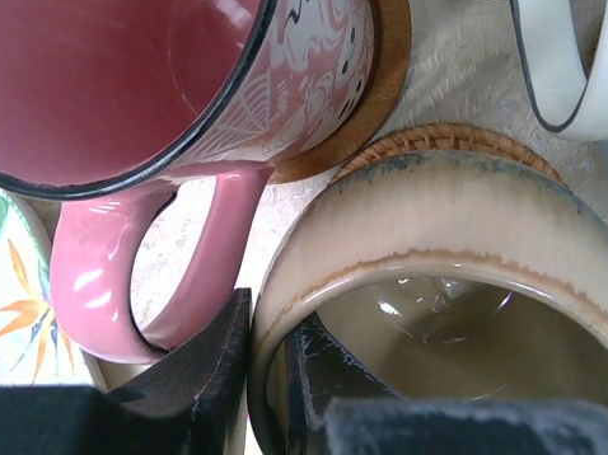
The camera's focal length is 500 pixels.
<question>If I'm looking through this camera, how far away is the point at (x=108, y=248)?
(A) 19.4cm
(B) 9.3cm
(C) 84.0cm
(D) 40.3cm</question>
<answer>(B) 9.3cm</answer>
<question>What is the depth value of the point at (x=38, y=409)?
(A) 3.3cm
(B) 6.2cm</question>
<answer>(A) 3.3cm</answer>
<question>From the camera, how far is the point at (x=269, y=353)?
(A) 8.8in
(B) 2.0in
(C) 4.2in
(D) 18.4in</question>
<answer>(C) 4.2in</answer>
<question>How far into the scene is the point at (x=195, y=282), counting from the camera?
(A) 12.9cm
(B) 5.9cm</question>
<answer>(A) 12.9cm</answer>
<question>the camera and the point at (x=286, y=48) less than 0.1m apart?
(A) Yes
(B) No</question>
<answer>(A) Yes</answer>
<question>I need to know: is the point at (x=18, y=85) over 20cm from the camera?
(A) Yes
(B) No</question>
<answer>(B) No</answer>
